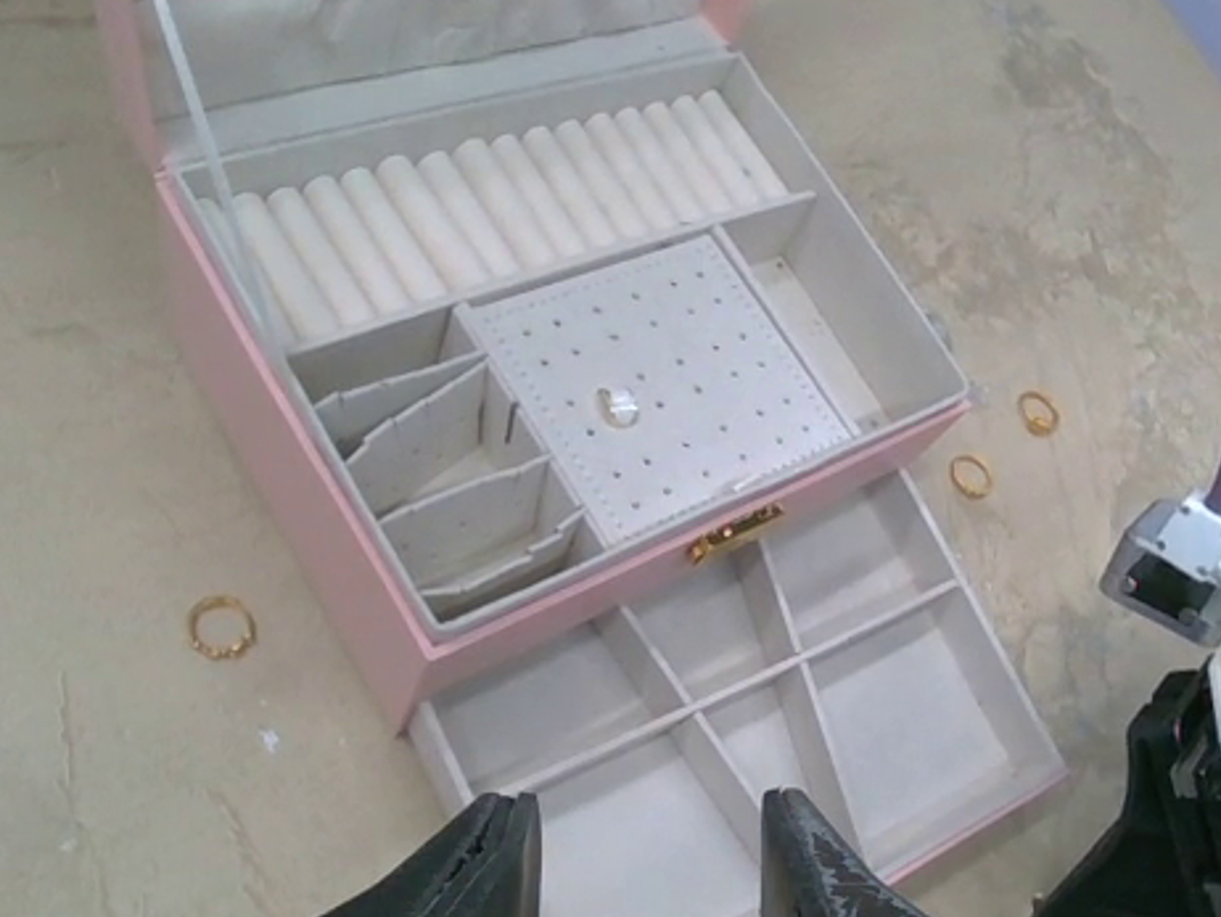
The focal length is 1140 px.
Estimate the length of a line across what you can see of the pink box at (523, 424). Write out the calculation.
Actual size ≈ 23.9 cm
Edge pixels: (294, 549), (868, 238)
Size in pixels = √((868 - 294)² + (549 - 238)²) = 653 px
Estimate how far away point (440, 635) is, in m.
0.311
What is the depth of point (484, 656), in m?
0.340
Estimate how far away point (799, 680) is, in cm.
41.4
